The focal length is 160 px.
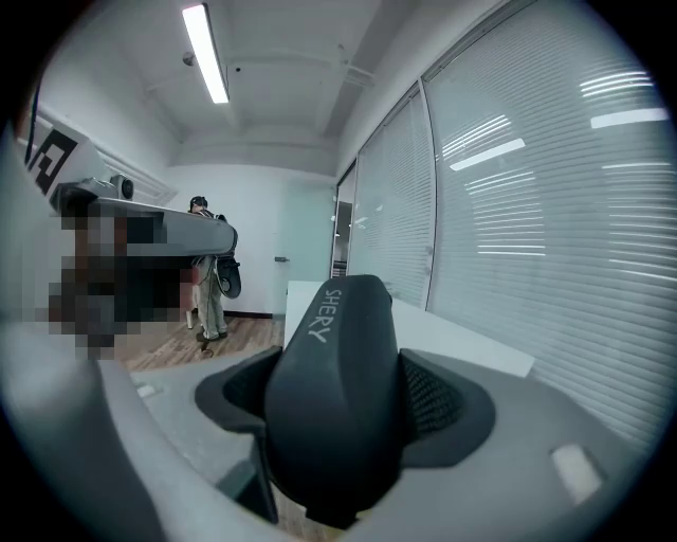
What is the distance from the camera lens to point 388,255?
107.8cm

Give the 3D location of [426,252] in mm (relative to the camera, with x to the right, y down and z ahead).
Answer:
(431, -85, 739)

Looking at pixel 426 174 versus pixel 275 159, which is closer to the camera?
pixel 426 174

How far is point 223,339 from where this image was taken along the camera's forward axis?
163.7 cm

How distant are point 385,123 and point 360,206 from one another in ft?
2.820

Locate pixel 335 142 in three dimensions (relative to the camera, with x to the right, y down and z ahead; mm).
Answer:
(-95, -2473, 2620)

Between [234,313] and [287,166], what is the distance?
267.1 cm

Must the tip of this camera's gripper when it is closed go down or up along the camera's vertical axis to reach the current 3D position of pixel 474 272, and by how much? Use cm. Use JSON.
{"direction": "up", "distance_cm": 4.1}

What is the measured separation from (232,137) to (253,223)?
1.817 meters

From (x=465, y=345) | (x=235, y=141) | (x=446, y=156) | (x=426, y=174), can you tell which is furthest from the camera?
(x=235, y=141)

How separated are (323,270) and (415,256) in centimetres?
203.0

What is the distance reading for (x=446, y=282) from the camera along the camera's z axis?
2.031ft

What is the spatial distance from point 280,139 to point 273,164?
0.579 m

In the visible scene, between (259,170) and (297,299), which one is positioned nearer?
(297,299)

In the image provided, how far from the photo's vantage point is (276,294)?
2.540 meters

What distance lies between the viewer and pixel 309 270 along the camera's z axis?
2657mm

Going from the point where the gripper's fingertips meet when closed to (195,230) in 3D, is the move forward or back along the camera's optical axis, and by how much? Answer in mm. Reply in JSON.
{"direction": "back", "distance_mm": 22}

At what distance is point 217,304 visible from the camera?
1620mm

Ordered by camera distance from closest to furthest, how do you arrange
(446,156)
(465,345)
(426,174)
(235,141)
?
1. (465,345)
2. (446,156)
3. (426,174)
4. (235,141)

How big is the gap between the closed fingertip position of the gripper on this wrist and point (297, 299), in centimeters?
67.4

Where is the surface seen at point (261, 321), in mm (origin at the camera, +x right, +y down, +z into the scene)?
(-1299, 853, 2401)

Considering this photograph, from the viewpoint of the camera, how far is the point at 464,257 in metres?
0.543

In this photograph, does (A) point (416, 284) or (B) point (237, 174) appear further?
(B) point (237, 174)

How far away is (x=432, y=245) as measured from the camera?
692 mm

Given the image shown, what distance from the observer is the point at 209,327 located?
5.001ft

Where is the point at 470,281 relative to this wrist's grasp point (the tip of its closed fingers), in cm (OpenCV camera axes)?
(50.5, -0.8, 40.8)

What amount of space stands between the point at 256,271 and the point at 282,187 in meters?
1.456
